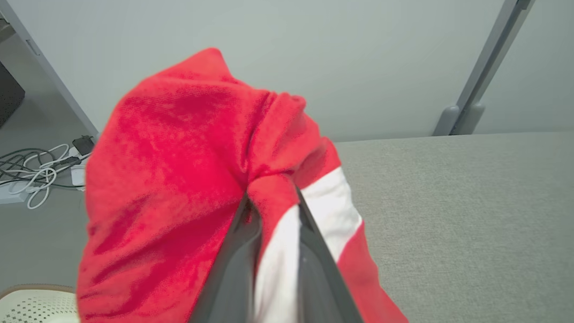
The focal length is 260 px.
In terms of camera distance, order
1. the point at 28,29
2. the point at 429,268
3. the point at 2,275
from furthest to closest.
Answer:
the point at 2,275, the point at 28,29, the point at 429,268

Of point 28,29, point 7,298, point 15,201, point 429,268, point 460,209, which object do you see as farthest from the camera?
point 15,201

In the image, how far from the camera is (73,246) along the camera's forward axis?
2.557 ft

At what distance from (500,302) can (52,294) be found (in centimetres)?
80.4

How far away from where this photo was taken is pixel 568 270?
280 mm

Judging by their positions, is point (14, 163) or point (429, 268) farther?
point (14, 163)

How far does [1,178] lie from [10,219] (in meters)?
0.211

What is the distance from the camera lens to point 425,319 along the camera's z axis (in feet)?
0.858

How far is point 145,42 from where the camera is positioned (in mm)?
501

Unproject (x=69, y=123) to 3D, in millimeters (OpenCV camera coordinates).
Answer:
(-1012, -176, 1168)

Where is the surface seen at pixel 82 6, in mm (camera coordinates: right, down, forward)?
(-365, -276, 437)

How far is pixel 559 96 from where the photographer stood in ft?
2.168

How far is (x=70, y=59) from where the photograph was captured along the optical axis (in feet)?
1.659

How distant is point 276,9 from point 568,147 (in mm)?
542

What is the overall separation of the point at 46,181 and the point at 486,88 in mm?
1447

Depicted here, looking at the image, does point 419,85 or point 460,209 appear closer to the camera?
point 460,209

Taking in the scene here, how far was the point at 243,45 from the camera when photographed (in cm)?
52.6

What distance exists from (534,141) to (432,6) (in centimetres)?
29.9

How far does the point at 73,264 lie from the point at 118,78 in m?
0.580

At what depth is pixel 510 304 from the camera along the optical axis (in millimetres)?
264

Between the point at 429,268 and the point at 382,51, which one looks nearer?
the point at 429,268

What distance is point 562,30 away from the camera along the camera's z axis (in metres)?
0.541

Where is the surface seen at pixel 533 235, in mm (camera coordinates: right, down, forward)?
(289, 87, 310)
